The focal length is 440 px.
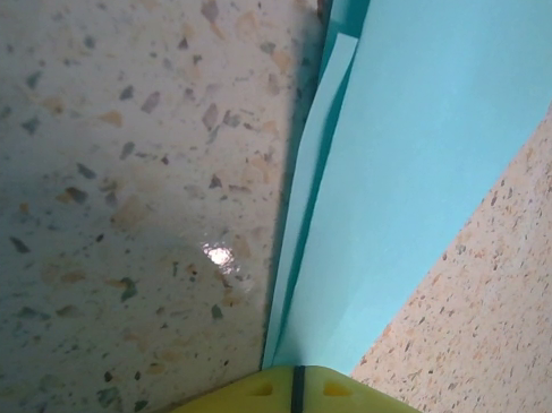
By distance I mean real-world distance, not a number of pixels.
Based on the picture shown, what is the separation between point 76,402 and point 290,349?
4.1 centimetres

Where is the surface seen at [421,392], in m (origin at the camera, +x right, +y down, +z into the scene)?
(0.046, 0.058, 0.134)

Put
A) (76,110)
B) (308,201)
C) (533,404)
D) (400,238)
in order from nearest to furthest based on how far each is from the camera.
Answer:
(76,110) → (308,201) → (400,238) → (533,404)

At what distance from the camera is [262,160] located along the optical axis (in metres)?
0.07

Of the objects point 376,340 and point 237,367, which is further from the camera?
point 376,340

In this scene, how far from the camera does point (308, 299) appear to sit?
88 millimetres

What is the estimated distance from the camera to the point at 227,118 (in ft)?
0.22

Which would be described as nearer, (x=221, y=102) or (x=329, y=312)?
(x=221, y=102)

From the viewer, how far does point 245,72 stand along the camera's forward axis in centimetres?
6.7

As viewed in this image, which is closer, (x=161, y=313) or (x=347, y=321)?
(x=161, y=313)

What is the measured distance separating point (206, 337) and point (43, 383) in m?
0.03

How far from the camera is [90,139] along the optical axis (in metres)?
0.06

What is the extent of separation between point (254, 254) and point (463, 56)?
0.211 ft

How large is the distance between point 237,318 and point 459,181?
0.223 ft

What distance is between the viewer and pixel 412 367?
126 mm

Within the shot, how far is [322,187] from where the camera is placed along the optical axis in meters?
0.08

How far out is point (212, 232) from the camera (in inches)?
2.78

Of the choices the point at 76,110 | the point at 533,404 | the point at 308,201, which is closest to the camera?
the point at 76,110

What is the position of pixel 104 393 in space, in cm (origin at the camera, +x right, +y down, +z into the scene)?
(-2.6, 2.8, 6.6)

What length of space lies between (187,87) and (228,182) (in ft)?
0.05

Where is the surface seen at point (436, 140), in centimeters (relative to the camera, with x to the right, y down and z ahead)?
(3.7, -1.5, 10.0)

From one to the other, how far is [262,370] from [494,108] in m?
0.09

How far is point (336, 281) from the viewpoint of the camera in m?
0.09
